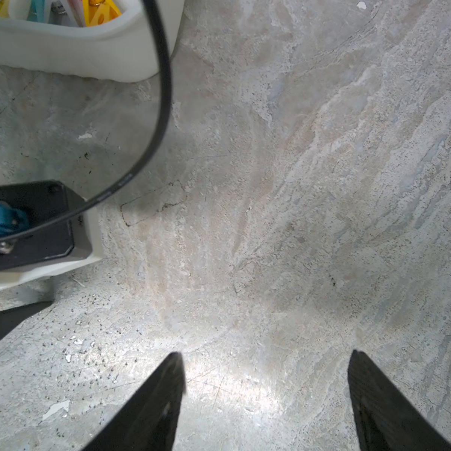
> The white storage box seen at <108, 50> — how much sideways and how much up or down to line up?
Left by 10.9 cm, up by 10.9 cm.
> How far does the TCP still need to travel forward to reach the level of the white storage box seen at <108, 50>?
About 14.5 cm.
